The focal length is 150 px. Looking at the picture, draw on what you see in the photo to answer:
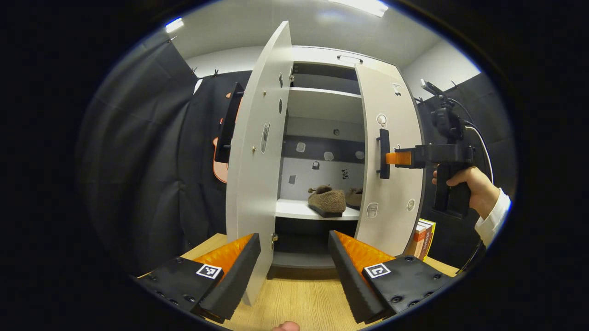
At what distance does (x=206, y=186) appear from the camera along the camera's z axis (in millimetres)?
834

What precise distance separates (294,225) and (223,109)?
91.7 cm

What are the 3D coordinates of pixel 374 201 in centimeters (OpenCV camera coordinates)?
(22.0, 10.0, 34.7)

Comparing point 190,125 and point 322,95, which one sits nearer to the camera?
point 322,95

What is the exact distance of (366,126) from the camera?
357 mm

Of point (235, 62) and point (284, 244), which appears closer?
point (284, 244)

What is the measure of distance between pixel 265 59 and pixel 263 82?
4.7 centimetres

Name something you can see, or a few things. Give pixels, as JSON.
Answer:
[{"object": "white sleeve", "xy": [494, 219]}, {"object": "white shoe cabinet", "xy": [322, 53]}, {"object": "wooden table", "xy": [299, 299]}]

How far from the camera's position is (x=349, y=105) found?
496mm

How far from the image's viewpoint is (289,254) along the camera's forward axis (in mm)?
421

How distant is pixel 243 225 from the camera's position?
0.153 meters

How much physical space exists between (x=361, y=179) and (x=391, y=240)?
35.4 centimetres

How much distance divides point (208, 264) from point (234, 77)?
1239mm

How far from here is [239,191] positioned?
14.6 cm

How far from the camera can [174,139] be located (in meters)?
0.669

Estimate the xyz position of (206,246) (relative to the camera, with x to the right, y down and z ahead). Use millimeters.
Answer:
(-485, 492, 602)

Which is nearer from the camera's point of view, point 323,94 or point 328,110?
point 323,94

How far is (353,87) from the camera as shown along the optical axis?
0.544 m
